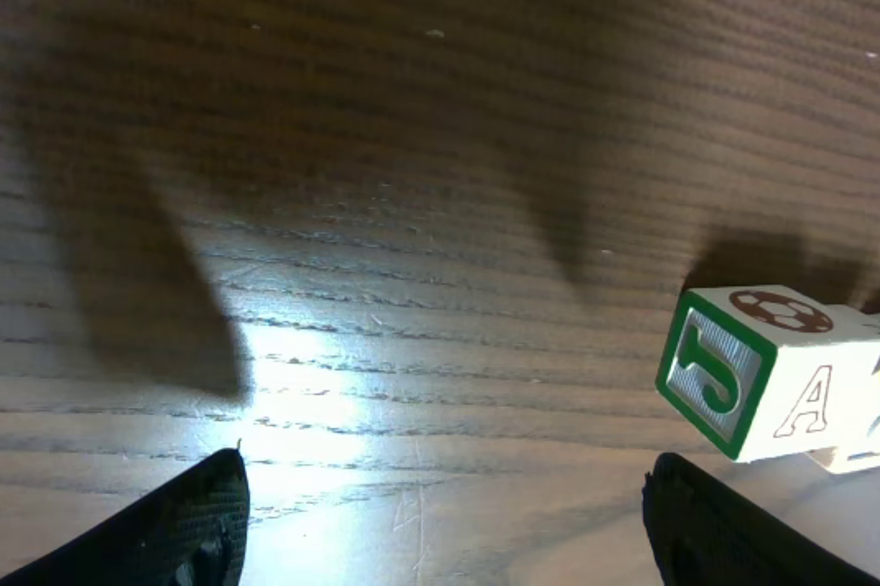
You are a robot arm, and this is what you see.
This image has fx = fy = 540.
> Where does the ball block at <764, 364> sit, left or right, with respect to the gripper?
Right.
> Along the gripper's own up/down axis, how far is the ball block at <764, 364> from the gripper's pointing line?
Up: 20 millimeters.
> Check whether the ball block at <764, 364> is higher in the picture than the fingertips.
Yes.
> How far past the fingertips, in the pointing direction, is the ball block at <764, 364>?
7 millimeters.
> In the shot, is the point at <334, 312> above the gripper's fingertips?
Yes.
